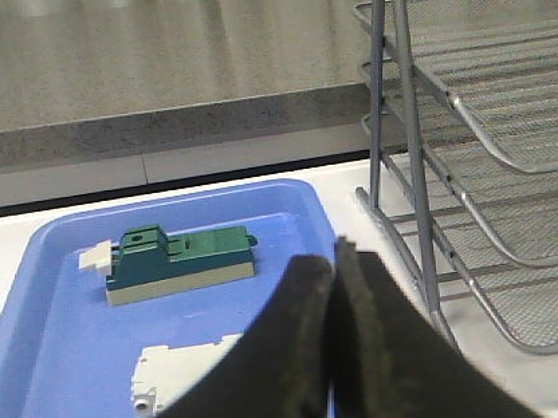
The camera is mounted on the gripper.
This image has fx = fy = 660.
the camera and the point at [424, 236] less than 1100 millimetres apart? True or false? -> True
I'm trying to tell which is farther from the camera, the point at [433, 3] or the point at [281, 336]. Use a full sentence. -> Between the point at [433, 3] and the point at [281, 336], the more distant from the lens is the point at [433, 3].
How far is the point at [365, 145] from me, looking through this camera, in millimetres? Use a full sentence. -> The camera sees the point at [365, 145] at a depth of 740 millimetres.
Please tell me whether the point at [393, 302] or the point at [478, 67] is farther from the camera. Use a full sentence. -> Looking at the point at [393, 302] and the point at [478, 67], the one further back is the point at [478, 67].
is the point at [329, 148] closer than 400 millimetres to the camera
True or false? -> False
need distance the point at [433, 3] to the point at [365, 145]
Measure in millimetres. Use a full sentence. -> Measured point to point, the point at [433, 3] and the point at [365, 145] are 182 millimetres apart.
